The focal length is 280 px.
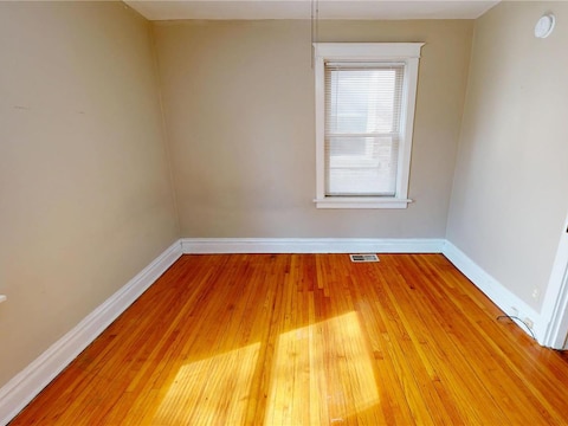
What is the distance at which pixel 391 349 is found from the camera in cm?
176

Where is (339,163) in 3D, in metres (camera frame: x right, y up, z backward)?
(0.62, 0.54, -2.99)

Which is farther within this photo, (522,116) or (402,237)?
(402,237)

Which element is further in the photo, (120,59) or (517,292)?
(120,59)

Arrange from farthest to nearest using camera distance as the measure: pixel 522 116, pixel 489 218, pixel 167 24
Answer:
pixel 167 24
pixel 489 218
pixel 522 116

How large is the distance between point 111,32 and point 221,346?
96.5 inches

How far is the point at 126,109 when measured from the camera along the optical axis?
7.93 ft

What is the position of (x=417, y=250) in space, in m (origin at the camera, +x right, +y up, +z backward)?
(1.58, -0.44, -3.11)

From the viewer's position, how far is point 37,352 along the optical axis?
66.2 inches

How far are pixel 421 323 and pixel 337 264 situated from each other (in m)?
1.11

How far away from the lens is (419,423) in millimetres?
1289

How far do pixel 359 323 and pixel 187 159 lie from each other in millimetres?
2366

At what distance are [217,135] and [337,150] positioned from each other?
4.20 feet

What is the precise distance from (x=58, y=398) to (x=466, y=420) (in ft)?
6.94

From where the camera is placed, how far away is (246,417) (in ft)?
4.61

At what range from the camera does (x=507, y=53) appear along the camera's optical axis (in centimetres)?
201

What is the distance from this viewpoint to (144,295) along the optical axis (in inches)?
101

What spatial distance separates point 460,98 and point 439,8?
83cm

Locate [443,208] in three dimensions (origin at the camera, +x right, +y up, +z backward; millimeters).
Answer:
(1820, 47, -2969)

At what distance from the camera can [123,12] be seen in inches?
94.2

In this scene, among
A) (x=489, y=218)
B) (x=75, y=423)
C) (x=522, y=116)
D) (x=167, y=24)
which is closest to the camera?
(x=75, y=423)

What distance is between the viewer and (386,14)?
243cm
